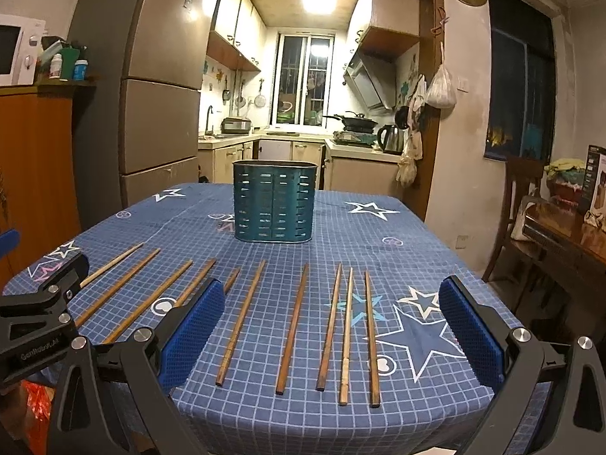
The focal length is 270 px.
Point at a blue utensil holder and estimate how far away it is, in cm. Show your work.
Pixel: (272, 192)
Edge pixels: (234, 200), (313, 202)
Size in pixels = √((313 - 234)² + (202 - 200)²) = 79 px
Physical size ≈ 14.5 cm
Distance from the camera = focal length · physical size / size in pixels = 270 · 14.5 / 79 = 49.6 cm
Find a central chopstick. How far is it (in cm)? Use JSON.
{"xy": [258, 273], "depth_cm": 35.9}
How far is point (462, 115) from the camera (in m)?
1.373
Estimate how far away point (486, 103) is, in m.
1.360
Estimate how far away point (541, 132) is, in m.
1.539
